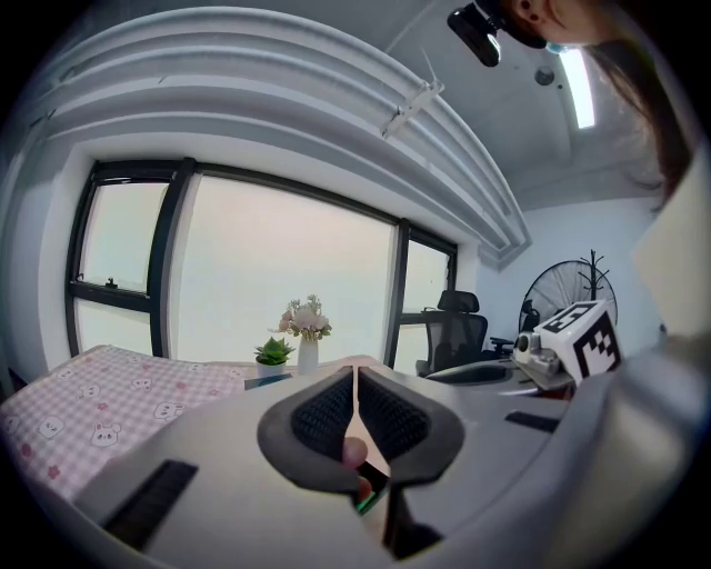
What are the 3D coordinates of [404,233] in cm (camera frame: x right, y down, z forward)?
(44.7, -45.5, 144.3)

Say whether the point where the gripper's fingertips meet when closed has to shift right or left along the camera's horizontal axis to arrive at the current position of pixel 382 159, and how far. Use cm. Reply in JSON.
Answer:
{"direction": "right", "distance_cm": 18.1}

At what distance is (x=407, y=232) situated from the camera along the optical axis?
145.3cm

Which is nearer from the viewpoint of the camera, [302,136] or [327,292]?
[302,136]

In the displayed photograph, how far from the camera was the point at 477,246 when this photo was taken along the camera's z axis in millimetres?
1663

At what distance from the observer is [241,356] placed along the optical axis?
93.2 centimetres

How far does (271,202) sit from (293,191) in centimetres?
17.1

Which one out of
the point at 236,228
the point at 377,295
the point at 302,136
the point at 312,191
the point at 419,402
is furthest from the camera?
the point at 377,295

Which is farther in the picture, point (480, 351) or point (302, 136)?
point (480, 351)

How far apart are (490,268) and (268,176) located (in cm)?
274.7

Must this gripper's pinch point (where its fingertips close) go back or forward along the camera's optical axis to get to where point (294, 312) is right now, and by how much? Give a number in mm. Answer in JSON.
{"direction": "forward", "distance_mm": 456}

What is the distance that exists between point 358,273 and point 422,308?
83.9 centimetres

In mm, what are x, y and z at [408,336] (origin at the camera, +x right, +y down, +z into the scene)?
(506, 496, 1526)

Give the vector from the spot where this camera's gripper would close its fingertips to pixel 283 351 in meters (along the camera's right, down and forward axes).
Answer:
(-0.265, 0.190, 0.445)

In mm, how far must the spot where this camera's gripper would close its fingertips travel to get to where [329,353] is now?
1224

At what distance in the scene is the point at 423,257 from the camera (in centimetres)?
166.3

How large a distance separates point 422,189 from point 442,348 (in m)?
1.294

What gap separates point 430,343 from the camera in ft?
4.102

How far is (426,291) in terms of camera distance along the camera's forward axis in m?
1.697

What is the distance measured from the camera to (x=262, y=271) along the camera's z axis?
0.997 meters

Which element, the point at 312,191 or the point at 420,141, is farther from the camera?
the point at 312,191

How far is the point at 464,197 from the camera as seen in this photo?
4.130ft

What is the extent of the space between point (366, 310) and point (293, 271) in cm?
65.0

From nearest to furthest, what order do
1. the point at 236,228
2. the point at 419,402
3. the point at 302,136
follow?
the point at 419,402 < the point at 302,136 < the point at 236,228

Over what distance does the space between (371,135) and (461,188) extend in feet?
2.771

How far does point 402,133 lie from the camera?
0.740 meters

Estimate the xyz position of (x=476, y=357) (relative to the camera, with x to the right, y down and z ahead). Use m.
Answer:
(0.966, 0.585, 1.112)
